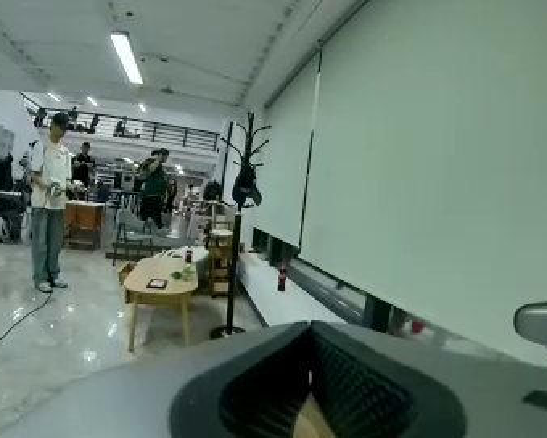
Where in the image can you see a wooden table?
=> column 161, row 277
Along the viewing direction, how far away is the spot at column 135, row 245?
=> 3.58 m
